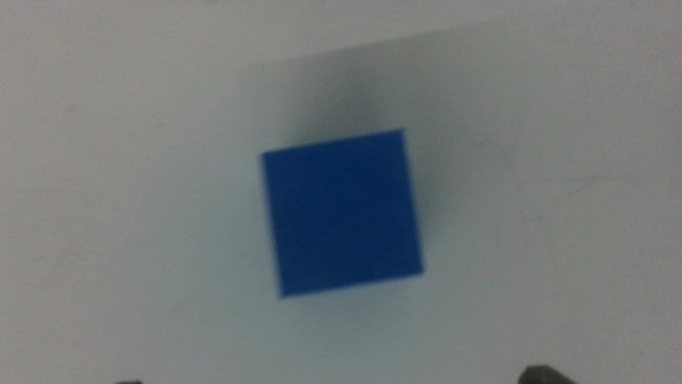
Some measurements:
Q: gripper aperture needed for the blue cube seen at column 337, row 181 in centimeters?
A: around 4.4 centimetres
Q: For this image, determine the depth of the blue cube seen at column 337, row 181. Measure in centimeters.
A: around 20.2 centimetres
